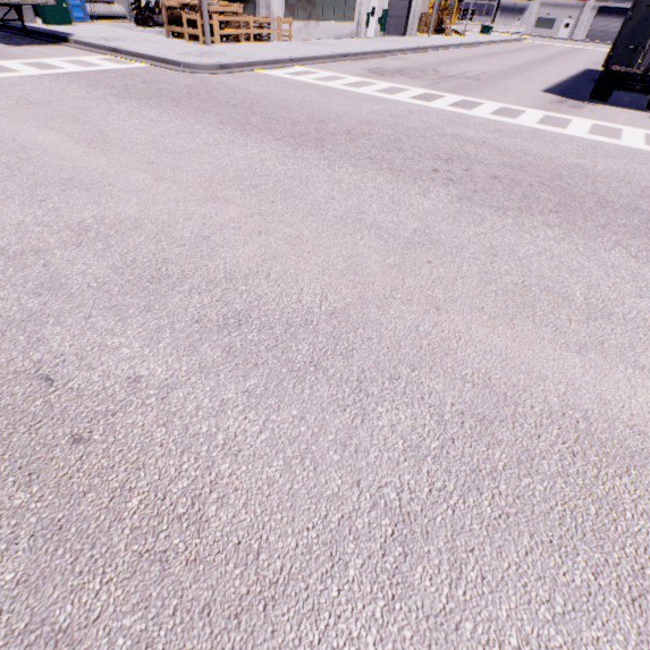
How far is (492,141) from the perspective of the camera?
9.05 meters

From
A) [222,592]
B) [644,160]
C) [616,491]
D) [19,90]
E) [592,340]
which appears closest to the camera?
[222,592]

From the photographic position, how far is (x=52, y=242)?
4.18 metres

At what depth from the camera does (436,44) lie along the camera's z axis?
28.6 m

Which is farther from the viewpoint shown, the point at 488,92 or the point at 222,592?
the point at 488,92

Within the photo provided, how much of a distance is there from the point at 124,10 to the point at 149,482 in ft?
126

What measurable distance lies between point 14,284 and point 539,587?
16.2 feet

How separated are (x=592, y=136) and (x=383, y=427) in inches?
468

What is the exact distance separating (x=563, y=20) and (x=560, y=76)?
6180 cm

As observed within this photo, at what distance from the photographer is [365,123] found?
9472 millimetres

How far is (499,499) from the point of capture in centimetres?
243

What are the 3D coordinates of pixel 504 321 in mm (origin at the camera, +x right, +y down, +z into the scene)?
(1842, -42, 3796)

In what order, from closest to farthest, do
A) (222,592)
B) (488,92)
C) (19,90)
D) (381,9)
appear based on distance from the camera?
(222,592)
(19,90)
(488,92)
(381,9)

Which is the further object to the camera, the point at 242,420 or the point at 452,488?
the point at 242,420

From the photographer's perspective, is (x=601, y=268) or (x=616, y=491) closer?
(x=616, y=491)

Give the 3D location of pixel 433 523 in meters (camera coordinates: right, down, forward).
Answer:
(0.66, 1.21, 2.28)

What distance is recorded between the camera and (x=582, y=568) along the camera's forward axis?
7.15ft

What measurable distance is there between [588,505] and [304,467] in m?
1.87

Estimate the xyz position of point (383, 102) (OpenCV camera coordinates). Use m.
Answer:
(1.90, -7.23, 11.62)

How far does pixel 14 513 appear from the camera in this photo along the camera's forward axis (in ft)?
6.89

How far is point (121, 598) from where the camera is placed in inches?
73.7

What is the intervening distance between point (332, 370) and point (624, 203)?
6.79m

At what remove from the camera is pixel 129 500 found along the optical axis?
2.21 metres
